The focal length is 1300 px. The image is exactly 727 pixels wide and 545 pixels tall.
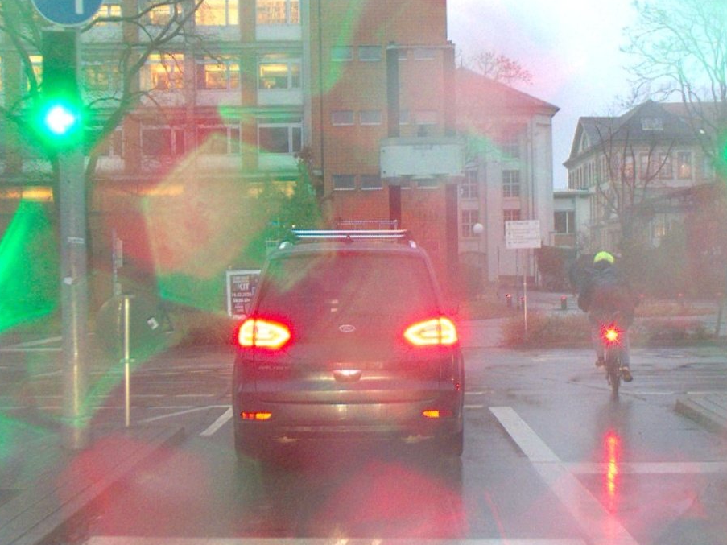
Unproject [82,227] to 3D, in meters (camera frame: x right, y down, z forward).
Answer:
(-11.63, -1.80, 54.40)

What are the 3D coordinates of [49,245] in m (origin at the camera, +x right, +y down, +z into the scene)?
(-15.04, -1.27, 62.97)

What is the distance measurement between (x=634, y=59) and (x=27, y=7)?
20.7 ft

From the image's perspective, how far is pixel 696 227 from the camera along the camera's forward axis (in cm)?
1033

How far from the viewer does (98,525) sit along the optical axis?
7.80m

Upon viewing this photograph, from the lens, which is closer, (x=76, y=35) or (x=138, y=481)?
(x=138, y=481)

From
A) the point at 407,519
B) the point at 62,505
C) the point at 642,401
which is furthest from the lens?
the point at 642,401

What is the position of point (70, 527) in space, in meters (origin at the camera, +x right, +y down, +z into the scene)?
(-1.67, 1.38, 7.50)

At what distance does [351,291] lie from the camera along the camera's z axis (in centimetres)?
959

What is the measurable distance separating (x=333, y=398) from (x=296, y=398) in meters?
0.29

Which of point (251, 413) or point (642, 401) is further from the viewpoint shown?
point (642, 401)

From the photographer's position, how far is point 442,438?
9.53m

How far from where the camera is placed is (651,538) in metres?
10.3

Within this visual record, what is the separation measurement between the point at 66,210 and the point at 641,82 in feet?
141

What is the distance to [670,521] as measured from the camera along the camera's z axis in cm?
1028

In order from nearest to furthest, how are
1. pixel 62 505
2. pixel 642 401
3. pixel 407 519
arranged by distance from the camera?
pixel 62 505, pixel 407 519, pixel 642 401

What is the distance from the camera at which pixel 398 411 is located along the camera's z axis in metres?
9.48

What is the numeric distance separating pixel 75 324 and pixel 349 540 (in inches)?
1621

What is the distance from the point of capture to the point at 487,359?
9.56 m

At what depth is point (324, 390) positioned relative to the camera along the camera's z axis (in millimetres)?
9563

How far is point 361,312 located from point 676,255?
2.70 metres

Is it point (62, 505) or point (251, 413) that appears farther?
point (251, 413)

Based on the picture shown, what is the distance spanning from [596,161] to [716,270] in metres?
3.61
